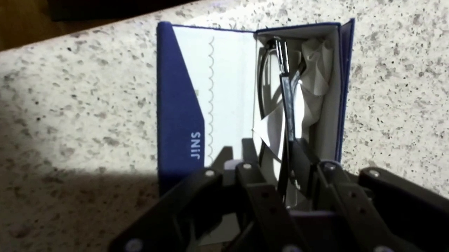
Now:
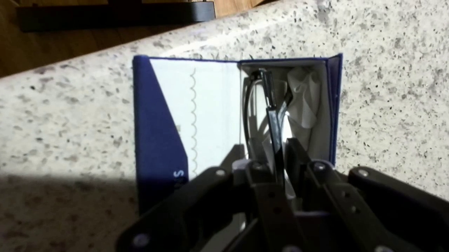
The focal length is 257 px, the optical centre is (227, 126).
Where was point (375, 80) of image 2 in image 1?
[391, 56]
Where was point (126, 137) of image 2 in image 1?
[149, 99]
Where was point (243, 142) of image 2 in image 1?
[257, 110]
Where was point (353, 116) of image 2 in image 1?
[367, 91]
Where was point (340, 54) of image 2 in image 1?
[352, 19]
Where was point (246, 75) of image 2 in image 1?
[261, 45]
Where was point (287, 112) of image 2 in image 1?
[300, 80]
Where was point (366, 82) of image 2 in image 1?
[381, 58]
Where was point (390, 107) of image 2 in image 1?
[406, 85]
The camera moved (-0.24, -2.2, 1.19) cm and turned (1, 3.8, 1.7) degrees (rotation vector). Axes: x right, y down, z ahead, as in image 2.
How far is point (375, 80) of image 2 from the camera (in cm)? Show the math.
Same point in image 1: (391, 56)
Lens distortion: small
Corrected for the turn = (391, 56) rotated by (-1, -3.8, -1.7) degrees = (365, 59)
Parallax in y = 59 - 80 = -21 px
Pixels from centre = 59 - 126 = -67 px
Depth = (focal length * move down - pixels from centre * move ahead) / parallax = (257 * (-2.2) - (-67) * 1.19) / (-21) = (-565.4 - (-79.73)) / (-21) = -485.67 / (-21) = 23.1 cm
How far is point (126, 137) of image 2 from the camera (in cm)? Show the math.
Same point in image 1: (149, 99)
Lens distortion: small
Corrected for the turn = (149, 99) rotated by (-1, -3.8, -1.7) degrees = (129, 106)
Parallax in y = 106 - 137 = -31 px
Pixels from centre = 106 - 126 = -20 px
Depth = (focal length * move down - pixels from centre * move ahead) / parallax = (257 * (-2.2) - (-20) * 1.19) / (-31) = (-565.4 - (-23.8)) / (-31) = -541.6 / (-31) = 17.5 cm
